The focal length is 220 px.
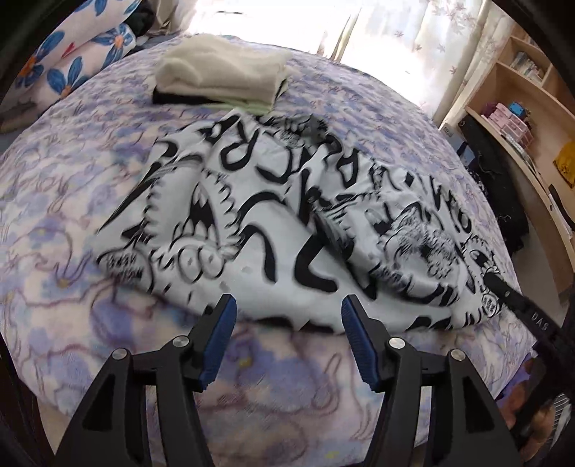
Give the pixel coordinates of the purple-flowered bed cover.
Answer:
(54, 216)

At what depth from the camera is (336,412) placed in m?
0.134

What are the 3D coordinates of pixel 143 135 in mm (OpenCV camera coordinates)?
(-226, -172, 267)

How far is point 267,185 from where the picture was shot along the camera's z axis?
0.245 m

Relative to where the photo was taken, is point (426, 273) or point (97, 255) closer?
point (97, 255)

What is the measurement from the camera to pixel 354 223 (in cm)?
23.5

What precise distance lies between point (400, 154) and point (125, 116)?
0.613m

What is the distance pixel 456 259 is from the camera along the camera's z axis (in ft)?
0.680

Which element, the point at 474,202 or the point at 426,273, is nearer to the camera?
the point at 426,273

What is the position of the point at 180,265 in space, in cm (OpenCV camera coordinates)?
(-8.4, 1.8, 16.2)

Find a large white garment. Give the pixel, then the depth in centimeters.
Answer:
(252, 223), 21.3 centimeters

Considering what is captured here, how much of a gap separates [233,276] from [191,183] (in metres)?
0.103

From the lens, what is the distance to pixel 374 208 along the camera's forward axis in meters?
0.263

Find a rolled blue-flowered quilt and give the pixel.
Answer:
(72, 65)

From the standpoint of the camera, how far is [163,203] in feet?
0.581

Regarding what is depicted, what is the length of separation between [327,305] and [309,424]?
4.16 inches

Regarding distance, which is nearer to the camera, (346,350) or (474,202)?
(346,350)

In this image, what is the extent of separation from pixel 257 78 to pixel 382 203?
33.8 cm

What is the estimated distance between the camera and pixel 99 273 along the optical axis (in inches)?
5.68

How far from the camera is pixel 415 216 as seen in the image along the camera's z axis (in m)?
0.247
